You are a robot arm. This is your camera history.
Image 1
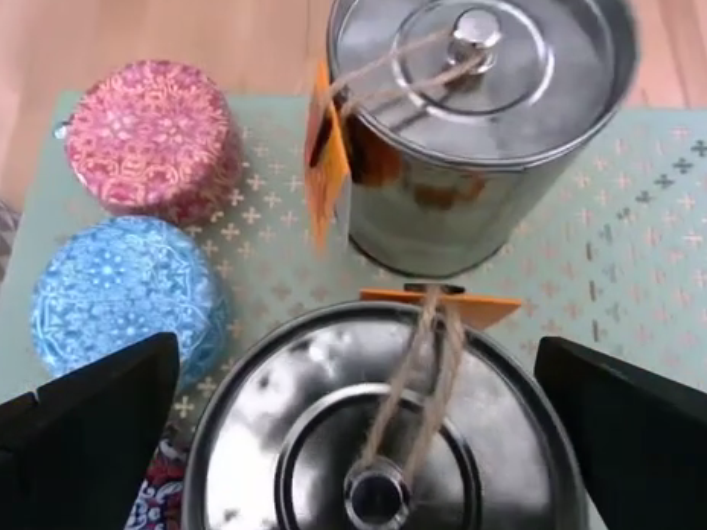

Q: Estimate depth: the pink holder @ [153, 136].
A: 17.5 centimeters.
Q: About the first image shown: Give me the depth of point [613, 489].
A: 8.7 centimeters.
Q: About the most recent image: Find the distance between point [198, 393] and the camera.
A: 18.4 centimeters.
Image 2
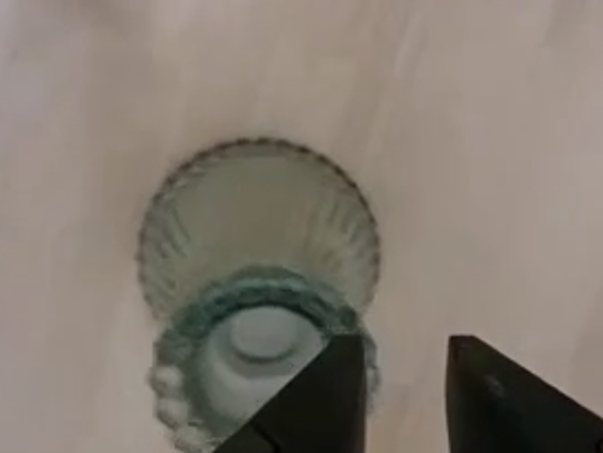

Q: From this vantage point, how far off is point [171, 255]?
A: 20.1 centimeters.
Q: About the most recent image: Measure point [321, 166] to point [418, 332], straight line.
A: 6.0 centimeters.
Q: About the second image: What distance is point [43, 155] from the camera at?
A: 20.0 centimeters.
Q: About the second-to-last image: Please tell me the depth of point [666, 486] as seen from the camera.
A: 7.6 centimeters.
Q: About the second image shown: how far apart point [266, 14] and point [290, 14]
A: 0.7 centimeters.
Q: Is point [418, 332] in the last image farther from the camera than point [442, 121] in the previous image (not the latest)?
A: Yes.
